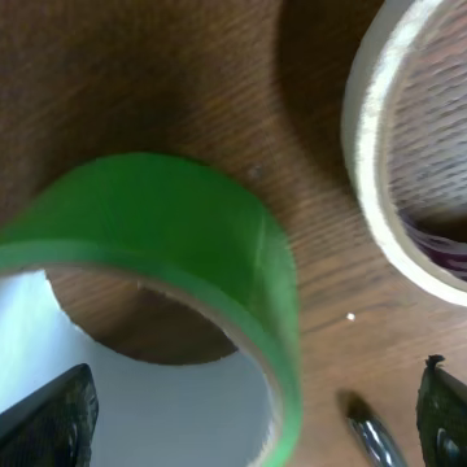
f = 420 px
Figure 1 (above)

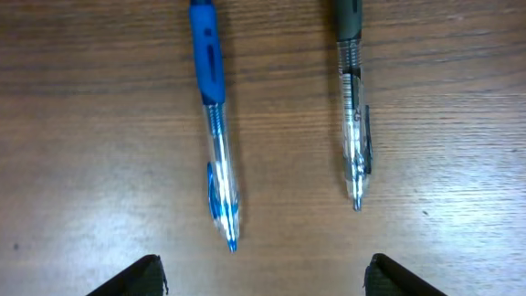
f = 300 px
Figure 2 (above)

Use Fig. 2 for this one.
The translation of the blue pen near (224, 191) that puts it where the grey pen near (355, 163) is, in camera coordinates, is 7 cm right, 2 cm up and 1 cm back.
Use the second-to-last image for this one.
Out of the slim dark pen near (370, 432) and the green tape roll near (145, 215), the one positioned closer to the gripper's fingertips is the green tape roll.
